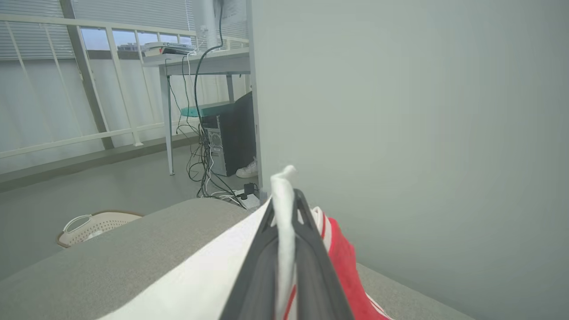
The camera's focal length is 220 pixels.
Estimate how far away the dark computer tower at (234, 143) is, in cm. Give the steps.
Physical span ≈ 39.6 cm
Edge pixels: (226, 103), (239, 168)
Span in pixels = √((239 − 226)² + (168 − 103)²) = 66 px
Distance from the camera = focal length × physical span / span in pixels = 220 × 39.6 / 66 = 132.0 cm
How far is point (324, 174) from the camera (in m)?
0.65
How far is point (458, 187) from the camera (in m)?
0.45
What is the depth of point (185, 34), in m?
1.68
